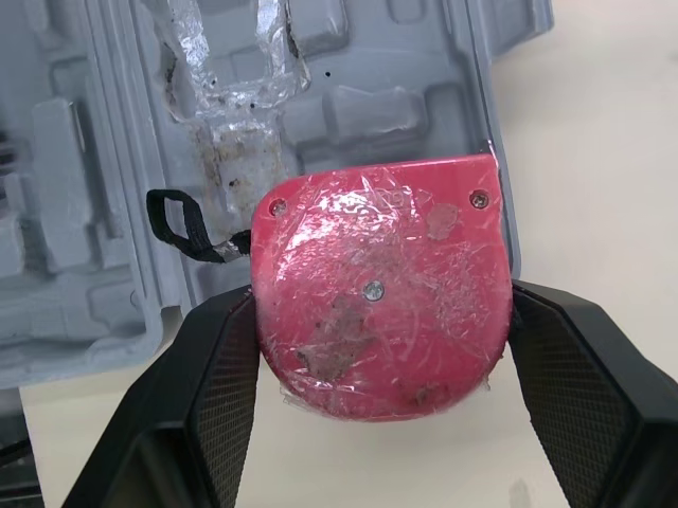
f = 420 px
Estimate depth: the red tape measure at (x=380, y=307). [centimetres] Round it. Maybe 9 centimetres.
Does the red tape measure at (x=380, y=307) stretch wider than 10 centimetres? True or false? False.
